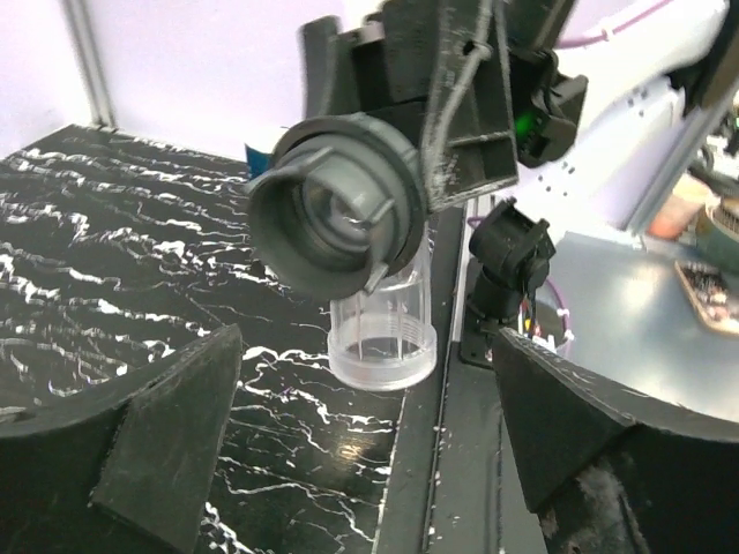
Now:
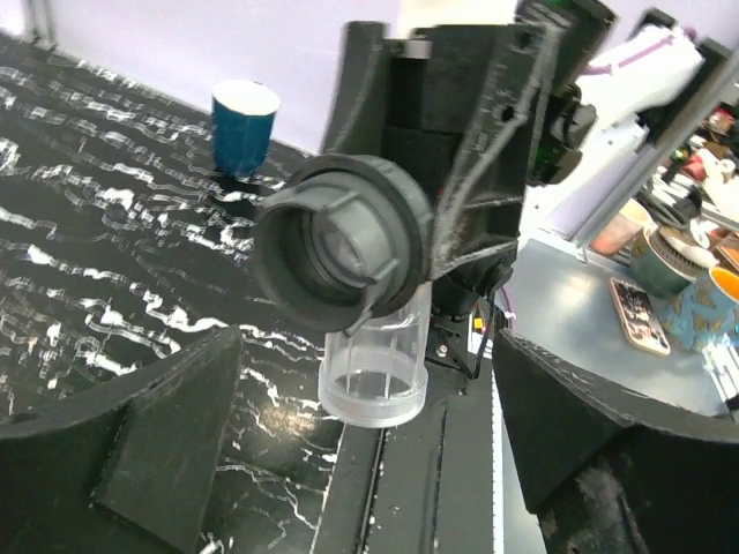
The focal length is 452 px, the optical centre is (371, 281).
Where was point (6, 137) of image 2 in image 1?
[77, 212]
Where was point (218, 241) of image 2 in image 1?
[263, 275]
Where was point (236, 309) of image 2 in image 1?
[282, 336]
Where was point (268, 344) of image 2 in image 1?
[315, 365]
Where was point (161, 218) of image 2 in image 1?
[210, 261]
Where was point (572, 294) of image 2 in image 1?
[633, 285]
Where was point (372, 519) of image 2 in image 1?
[431, 530]
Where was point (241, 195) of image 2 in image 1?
hidden
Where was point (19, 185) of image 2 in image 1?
[90, 248]
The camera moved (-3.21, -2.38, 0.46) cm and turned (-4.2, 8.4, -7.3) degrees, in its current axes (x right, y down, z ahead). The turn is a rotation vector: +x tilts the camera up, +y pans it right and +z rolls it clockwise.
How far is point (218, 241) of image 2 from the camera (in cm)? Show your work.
Same point in image 1: (263, 275)
Lens distortion: small
Without the rotation = (263, 275) rotated by (4.2, -8.4, 7.3) degrees = (193, 222)
Shift in x = 193 - 218 = -25 px
Pixels from centre = 193 - 371 = -178 px
Depth = (focal length * move right - pixels from centre * move ahead) / shift = (452 * (-3.21) - (-178) * 0.46) / (-25) = (-1450.92 - (-81.88)) / (-25) = -1369.04 / (-25) = 54.8 cm
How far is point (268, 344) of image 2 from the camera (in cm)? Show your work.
Same point in image 1: (315, 365)
Lens distortion: small
Without the rotation = (315, 365) rotated by (4.2, -8.4, 7.3) degrees = (239, 321)
Shift in x = 239 - 268 = -29 px
Pixels from centre = 239 - 371 = -132 px
Depth = (focal length * move right - pixels from centre * move ahead) / shift = (452 * (-3.21) - (-132) * 0.46) / (-29) = (-1450.92 - (-60.72)) / (-29) = -1390.2 / (-29) = 47.9 cm
